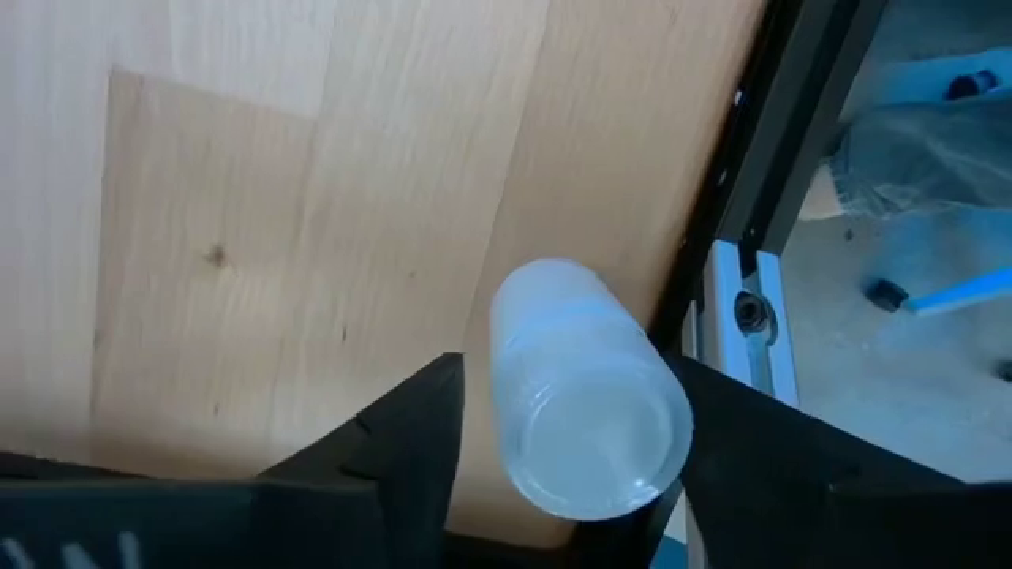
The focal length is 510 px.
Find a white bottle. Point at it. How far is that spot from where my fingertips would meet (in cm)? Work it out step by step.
Where the fingertips would meet: pixel (558, 378), depth ~ 11.0 cm
White bottle: pixel (592, 403), depth ~ 7.7 cm
Forward = object depth - fingertip depth = 7.7 - 11.0 = -3.3 cm
Right of the fingertips ~ 0.2 cm
Down from the fingertips ~ -0.2 cm
Distance = sqrt(forward**2 + right**2 + down**2) = sqrt((-3.3)**2 + 0.2**2 + (-0.2)**2) = 3.3 cm
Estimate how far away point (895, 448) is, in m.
1.158
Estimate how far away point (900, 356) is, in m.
1.089
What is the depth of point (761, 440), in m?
0.067
